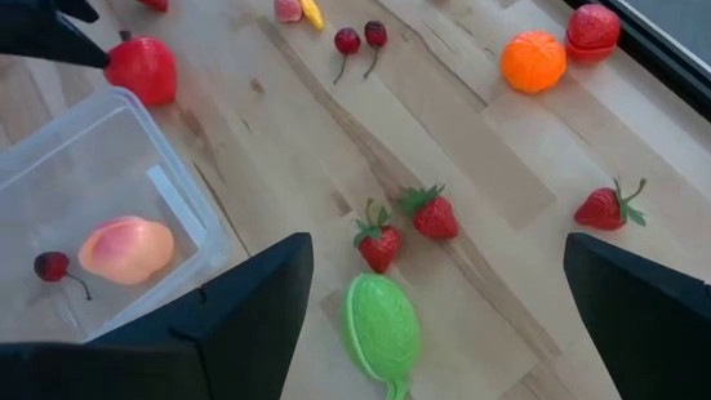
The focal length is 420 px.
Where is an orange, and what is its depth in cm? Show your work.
Pixel: (534, 52)
Opposite edges: (510, 84), (555, 40)
Span in pixels = √((555 - 510)² + (84 - 40)²) = 63 px
Physical span ≈ 4.9 cm
Depth = focal length · physical span / span in pixels = 420 · 4.9 / 63 = 32.7 cm
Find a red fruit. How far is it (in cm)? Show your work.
Pixel: (603, 213)
Opposite edges: (609, 189), (611, 230)
Span in pixels = √((611 - 609)² + (230 - 189)²) = 41 px
Physical span ≈ 2.9 cm
Depth = focal length · physical span / span in pixels = 420 · 2.9 / 41 = 29.7 cm
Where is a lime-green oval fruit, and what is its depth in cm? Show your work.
Pixel: (382, 336)
Opposite edges: (378, 275), (383, 381)
Span in pixels = √((383 - 378)² + (381 - 275)²) = 106 px
Physical span ≈ 6.6 cm
Depth = focal length · physical span / span in pixels = 420 · 6.6 / 106 = 26.2 cm
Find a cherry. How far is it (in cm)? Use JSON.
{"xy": [53, 260], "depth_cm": 32.9}
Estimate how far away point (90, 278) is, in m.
0.33
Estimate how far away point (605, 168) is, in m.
0.33
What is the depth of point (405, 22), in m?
0.40
